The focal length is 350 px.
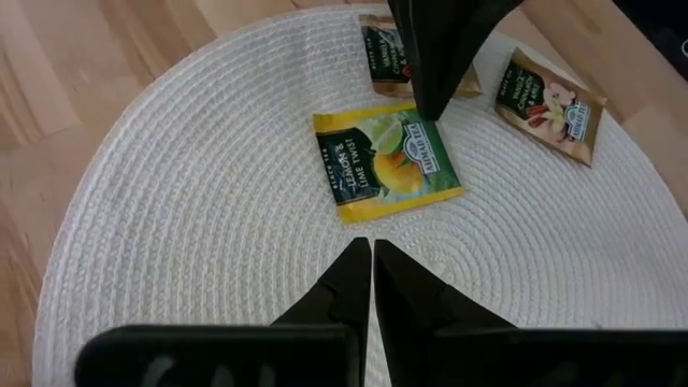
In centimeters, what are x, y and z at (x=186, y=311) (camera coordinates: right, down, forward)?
(-7.6, 5.5, 16.5)

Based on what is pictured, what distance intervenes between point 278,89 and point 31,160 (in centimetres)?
13.3

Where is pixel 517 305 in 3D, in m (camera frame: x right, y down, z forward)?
(0.098, 0.062, 0.198)

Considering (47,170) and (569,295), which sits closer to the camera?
(47,170)

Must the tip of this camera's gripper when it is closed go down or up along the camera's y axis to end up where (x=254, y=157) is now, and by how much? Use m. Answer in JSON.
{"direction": "up", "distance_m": 0.041}

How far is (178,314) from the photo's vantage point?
0.537ft

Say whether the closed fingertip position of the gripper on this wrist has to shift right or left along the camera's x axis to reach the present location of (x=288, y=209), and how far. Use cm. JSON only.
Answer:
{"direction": "left", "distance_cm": 4.2}

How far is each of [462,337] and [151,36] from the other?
24.0 centimetres

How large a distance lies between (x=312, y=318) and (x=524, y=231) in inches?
7.58

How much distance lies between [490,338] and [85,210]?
0.20 m

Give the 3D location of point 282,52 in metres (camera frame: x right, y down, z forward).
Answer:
(-0.041, -0.092, 0.221)

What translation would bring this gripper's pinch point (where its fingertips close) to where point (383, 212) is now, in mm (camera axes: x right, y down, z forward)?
(11, -10, 89)

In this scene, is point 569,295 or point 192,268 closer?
point 192,268

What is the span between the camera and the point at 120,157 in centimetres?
18.1

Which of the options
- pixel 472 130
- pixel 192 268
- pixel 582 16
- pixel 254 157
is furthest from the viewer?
pixel 582 16

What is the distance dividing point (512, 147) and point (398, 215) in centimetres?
9.8

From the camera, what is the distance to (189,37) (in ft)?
0.70

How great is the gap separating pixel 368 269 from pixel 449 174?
0.486 feet

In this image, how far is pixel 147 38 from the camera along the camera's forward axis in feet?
0.68

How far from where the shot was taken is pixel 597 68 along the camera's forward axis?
27.7cm

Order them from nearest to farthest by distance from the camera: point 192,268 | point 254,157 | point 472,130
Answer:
1. point 192,268
2. point 254,157
3. point 472,130

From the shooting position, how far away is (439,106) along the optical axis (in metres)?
0.19

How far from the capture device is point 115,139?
184 mm

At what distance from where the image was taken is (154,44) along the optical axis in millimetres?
208

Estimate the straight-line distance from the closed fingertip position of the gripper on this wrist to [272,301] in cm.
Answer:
8.6

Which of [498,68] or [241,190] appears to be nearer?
[241,190]

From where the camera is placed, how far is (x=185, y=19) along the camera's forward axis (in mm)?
217
